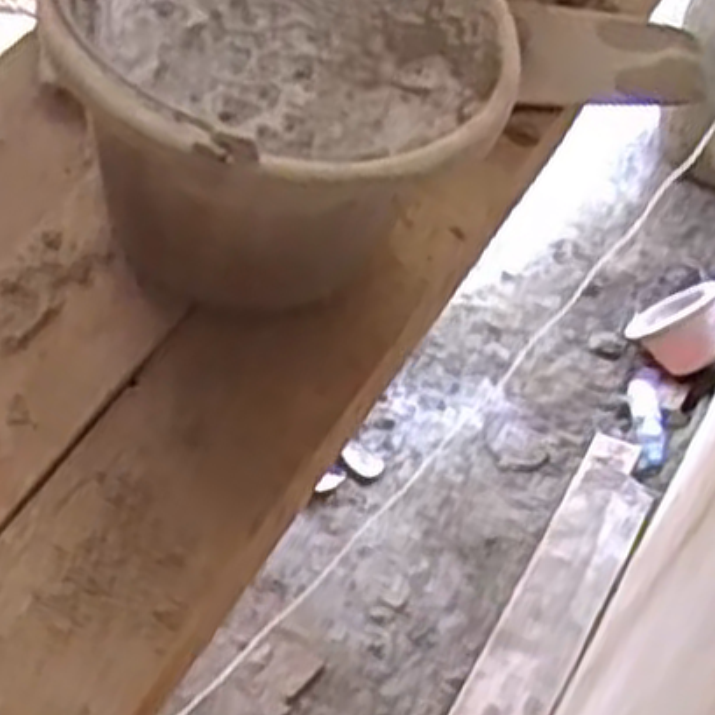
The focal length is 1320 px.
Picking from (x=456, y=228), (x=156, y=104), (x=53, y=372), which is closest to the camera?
(x=156, y=104)

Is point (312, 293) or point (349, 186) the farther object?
point (312, 293)

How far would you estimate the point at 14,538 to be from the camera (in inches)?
27.55

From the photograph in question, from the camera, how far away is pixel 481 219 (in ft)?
3.04

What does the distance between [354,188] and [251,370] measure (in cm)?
15.2

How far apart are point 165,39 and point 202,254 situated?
0.12 meters

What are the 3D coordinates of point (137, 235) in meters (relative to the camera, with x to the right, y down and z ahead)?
(-0.132, -0.073, 0.792)

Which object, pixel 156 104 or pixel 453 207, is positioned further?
pixel 453 207

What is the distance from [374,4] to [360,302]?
182mm

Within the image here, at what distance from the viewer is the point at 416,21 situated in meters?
0.74

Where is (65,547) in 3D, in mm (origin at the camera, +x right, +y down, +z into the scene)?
(-158, 103, 701)

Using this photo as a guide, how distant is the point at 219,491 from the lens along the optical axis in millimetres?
733

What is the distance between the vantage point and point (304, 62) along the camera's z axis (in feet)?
2.33

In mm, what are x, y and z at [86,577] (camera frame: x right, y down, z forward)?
(-145, 118, 693)

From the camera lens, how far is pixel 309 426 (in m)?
0.78

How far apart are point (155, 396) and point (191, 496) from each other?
0.246 ft

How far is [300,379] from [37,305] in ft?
0.54

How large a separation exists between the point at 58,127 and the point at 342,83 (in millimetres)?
271

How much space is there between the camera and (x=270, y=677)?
287.2cm

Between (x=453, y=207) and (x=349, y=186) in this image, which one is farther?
(x=453, y=207)

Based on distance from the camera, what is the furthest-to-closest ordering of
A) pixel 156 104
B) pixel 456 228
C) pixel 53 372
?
pixel 456 228 > pixel 53 372 > pixel 156 104

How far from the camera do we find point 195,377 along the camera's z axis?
0.78 meters

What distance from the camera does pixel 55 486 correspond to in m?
0.72
